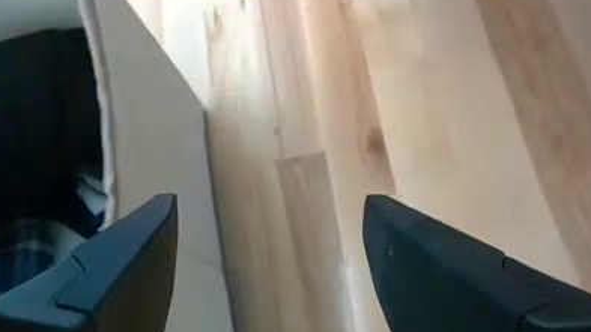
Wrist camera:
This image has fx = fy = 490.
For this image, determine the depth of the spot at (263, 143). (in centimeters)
37.7 centimeters
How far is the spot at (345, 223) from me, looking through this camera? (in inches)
13.6 inches
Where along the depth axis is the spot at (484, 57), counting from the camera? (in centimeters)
35.9 centimeters
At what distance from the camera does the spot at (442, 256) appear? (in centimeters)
8.0 centimeters
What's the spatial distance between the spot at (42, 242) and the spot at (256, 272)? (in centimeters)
15.4 centimeters
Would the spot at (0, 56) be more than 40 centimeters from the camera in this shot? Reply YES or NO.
NO
